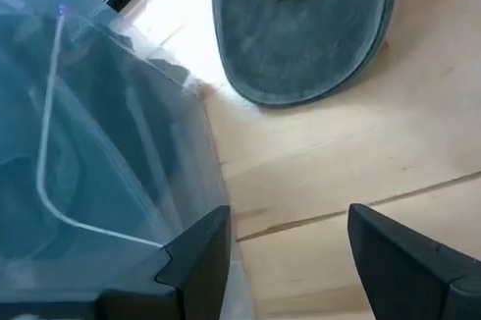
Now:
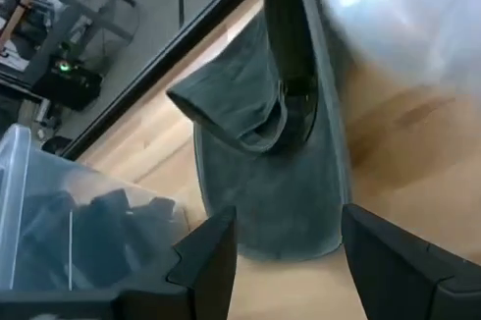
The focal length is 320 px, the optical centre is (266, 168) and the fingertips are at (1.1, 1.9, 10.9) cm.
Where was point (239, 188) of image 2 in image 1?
[258, 35]
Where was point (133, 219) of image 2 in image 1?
[138, 65]
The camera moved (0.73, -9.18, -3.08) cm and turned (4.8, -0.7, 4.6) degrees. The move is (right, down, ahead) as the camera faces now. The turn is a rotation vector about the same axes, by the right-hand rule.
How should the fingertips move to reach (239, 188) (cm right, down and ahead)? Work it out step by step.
Match in image 1: (258, 35)
Lens distortion: small
With the camera's turn undone = (258, 35) rotated by (-4.8, 0.7, -4.6) degrees = (253, 66)
Disparity in y = 66 − 188 = -122 px
Pixels from centre = 66 − 168 = -102 px
Depth = (focal length × move down − pixels from centre × move ahead) ÷ disparity = (320 × (-9.18) − (-102) × (-3.08)) ÷ (-122) = (-2937.6 − 314.16) ÷ (-122) = -3251.76 ÷ (-122) = 26.7 cm
Right of the camera = (x − centre x) × depth ÷ focal length = (239 − 266) × 26.7 ÷ 320 = -2.3 cm
Down from the camera = (y − centre y) × depth ÷ focal length = (188 − 168) × 26.7 ÷ 320 = 1.7 cm
From the fingertips = (right, down, depth) − fingertips = (-2.3, 1.7, 26.7) − (1.1, 1.9, 10.9) = (-3.4, -0.2, 15.8) cm
Would closing now pinch that exact spot? no
